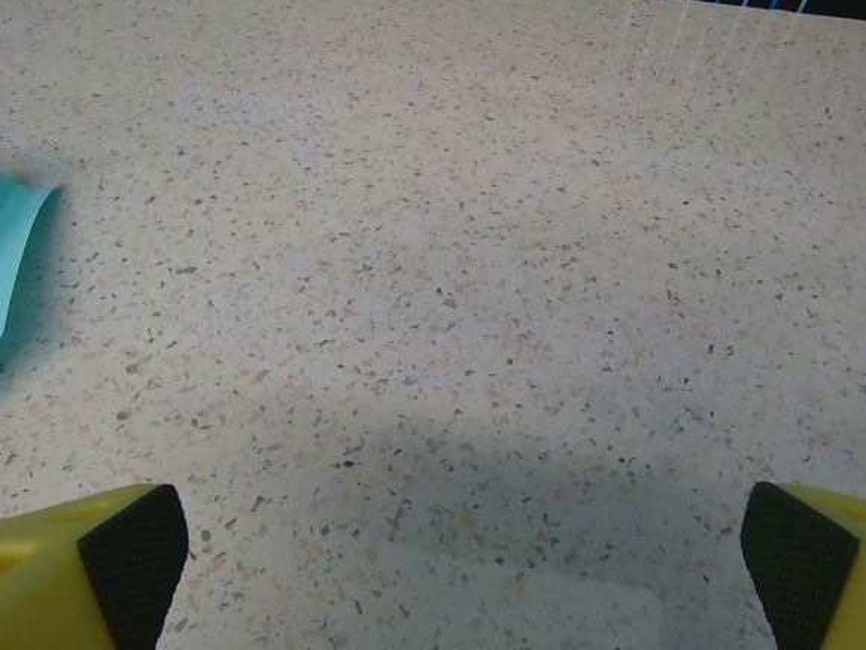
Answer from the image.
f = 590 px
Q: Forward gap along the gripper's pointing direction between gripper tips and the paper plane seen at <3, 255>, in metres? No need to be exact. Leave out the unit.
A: 0.13
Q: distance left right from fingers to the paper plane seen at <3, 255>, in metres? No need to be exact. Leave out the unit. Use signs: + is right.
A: -0.17
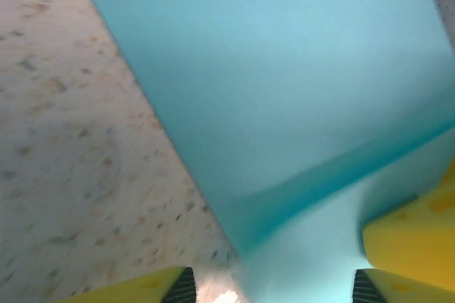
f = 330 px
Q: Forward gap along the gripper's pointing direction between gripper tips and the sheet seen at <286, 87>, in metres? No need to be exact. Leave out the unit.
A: 0.06
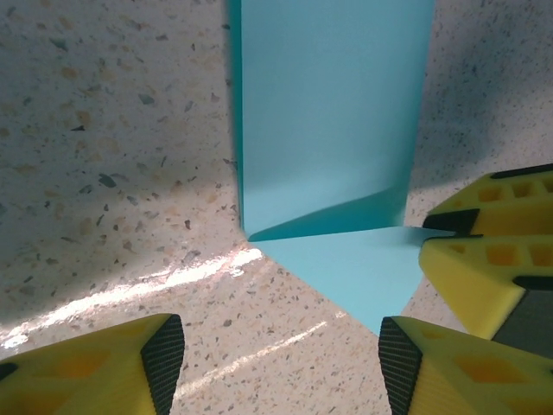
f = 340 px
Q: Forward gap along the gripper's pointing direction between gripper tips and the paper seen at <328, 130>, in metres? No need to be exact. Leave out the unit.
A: 0.07
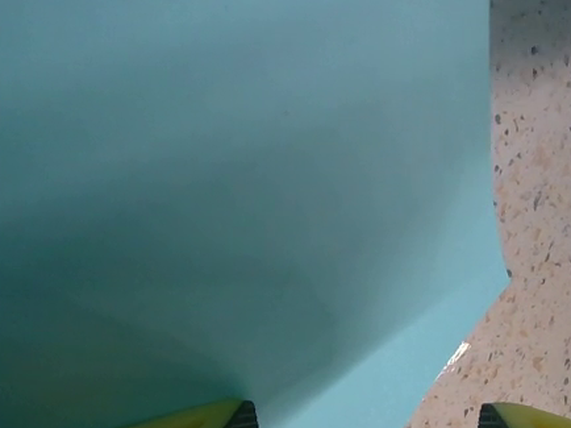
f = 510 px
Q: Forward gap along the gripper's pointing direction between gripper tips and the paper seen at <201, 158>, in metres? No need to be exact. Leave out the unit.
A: 0.01
